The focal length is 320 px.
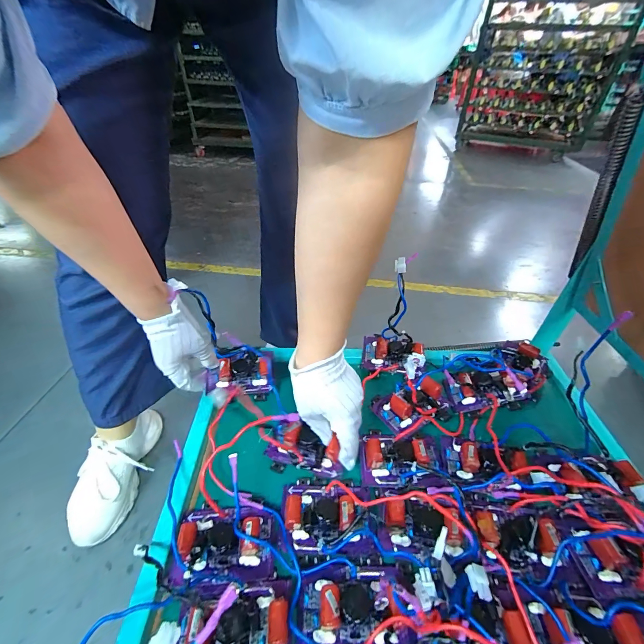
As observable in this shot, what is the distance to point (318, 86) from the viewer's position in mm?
194

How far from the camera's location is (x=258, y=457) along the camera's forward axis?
404 mm

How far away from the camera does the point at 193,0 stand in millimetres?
370

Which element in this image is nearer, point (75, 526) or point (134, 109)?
point (134, 109)

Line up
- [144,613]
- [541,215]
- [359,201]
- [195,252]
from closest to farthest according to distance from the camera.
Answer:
1. [359,201]
2. [144,613]
3. [195,252]
4. [541,215]

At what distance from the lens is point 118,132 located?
393mm

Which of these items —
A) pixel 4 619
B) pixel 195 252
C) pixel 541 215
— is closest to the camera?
pixel 4 619

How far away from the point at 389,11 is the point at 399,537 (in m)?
0.41

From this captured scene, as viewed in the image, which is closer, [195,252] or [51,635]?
[51,635]

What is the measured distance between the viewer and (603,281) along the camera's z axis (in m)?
0.41

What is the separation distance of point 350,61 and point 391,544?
0.40 metres

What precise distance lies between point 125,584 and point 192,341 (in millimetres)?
384

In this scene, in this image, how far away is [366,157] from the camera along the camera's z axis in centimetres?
22.7

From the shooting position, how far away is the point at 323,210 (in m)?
0.26

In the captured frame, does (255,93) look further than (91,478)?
No

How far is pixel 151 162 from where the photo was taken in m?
0.44

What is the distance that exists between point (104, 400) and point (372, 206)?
51.9cm

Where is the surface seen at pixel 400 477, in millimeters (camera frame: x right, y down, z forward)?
(92, 181, 376)

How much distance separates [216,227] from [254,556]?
1.39m

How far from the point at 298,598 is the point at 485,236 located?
193.4cm

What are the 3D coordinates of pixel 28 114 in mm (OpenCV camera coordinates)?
(-213, -151, 234)

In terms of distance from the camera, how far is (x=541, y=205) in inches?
68.97

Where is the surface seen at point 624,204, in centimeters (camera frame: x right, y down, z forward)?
(34.3, -13.3, 36.5)
